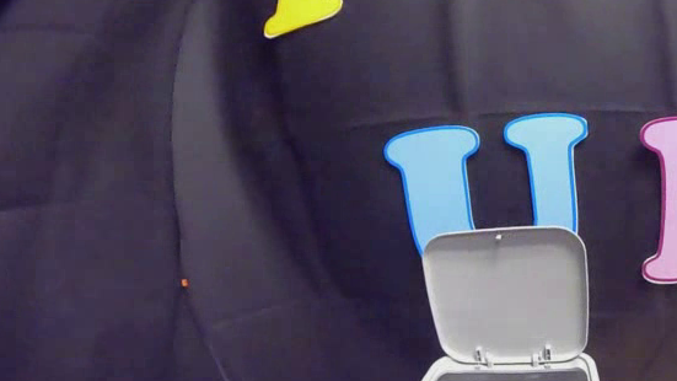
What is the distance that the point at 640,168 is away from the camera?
18.21 inches

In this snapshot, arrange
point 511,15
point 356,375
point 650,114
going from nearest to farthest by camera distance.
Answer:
point 650,114, point 511,15, point 356,375

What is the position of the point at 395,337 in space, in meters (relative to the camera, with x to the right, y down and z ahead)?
(0.102, 0.339, 0.755)

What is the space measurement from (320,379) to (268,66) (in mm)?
778

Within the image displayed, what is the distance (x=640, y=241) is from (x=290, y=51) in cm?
77.4

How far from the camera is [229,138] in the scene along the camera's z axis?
837 mm

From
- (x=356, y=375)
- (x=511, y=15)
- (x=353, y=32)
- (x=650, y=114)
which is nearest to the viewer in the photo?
(x=650, y=114)

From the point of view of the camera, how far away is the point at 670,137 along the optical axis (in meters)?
0.430

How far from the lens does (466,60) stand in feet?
1.982

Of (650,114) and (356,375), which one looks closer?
(650,114)

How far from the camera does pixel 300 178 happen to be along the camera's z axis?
809 mm

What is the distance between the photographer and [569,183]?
20.67 inches

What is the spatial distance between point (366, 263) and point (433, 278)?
0.305m

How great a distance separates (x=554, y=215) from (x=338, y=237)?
16.47 inches

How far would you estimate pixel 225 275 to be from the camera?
79.0 cm

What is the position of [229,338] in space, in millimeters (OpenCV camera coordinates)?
(-254, 322, 760)

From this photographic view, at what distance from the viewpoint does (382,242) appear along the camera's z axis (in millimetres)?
729

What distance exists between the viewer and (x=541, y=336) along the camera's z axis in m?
0.397

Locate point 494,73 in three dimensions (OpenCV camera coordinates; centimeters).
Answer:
(23.2, -22.5, 58.2)

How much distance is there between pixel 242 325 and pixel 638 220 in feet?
2.574

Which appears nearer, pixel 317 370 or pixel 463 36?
pixel 463 36

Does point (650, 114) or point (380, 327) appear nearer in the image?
point (650, 114)

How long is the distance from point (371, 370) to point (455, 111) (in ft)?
2.101
